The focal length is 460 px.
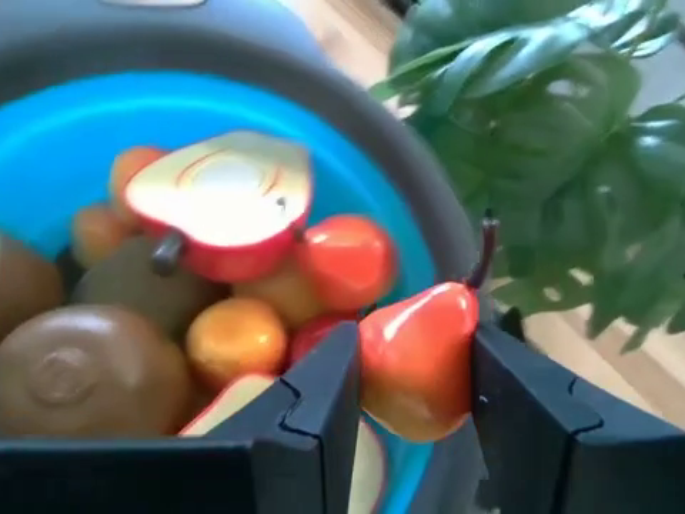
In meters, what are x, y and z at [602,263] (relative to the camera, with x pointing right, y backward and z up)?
(0.092, -0.157, -0.002)

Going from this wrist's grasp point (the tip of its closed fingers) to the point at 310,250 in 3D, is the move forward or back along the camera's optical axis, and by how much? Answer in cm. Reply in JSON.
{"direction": "forward", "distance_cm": 3.3}

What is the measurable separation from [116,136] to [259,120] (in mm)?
53

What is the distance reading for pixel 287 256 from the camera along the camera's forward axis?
146 millimetres

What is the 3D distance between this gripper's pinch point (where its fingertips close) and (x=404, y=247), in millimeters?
43

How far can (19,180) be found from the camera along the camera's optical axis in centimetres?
16.6

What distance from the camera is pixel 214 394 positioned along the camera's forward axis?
0.456ft

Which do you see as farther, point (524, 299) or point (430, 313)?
point (524, 299)

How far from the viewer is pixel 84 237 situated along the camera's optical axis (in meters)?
0.180

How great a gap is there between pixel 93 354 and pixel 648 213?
0.170 metres

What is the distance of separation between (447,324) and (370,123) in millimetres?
73

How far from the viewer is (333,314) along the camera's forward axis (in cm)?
15.2

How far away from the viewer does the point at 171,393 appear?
125 millimetres

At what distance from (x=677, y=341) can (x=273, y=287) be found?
341 mm

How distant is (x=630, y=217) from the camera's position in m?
0.148

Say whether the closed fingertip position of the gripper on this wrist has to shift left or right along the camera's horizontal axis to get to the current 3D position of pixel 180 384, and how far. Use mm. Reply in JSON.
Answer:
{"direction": "left", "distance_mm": 62}

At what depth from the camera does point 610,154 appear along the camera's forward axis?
0.150m

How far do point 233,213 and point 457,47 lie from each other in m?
0.104

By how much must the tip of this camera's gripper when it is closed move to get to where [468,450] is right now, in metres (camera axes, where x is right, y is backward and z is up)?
(0.014, -0.009, -0.031)

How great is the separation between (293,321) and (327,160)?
5.4cm

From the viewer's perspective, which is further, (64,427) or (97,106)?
(97,106)

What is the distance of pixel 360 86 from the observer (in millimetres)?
145

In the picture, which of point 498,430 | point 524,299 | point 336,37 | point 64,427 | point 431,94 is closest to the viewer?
point 498,430

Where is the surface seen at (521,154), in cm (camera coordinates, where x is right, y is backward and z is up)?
(6.3, -15.9, 3.6)

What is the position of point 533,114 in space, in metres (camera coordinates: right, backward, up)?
(0.064, -0.152, 0.048)

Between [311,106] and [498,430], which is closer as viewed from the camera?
[498,430]

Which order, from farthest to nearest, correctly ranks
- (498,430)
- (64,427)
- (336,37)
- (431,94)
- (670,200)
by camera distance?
(336,37), (431,94), (670,200), (64,427), (498,430)
